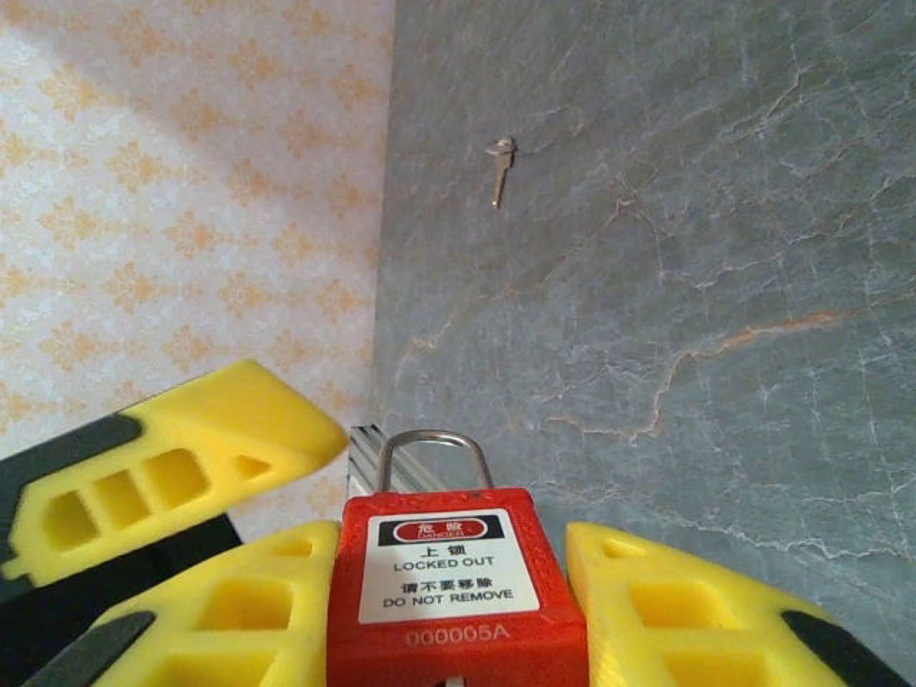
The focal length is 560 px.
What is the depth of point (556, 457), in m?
0.356
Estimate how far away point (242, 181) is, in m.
0.696
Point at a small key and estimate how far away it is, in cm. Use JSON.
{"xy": [504, 149], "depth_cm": 40.9}
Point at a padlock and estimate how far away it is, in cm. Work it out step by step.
Location: (450, 593)
Endpoints: (337, 558), (554, 558)
Apparent size = 554 - 337 = 217 px
Real size: about 3.2 cm
Depth = focal length * real size / apparent size = 560 * 3.2 / 217 = 8.3 cm
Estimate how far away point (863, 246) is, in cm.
19.5
